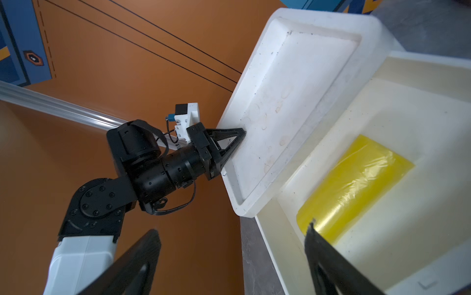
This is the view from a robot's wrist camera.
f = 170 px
Would you say the yellow roll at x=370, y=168 is less than 37 cm from the gripper's fingertips? Answer yes or no.
yes
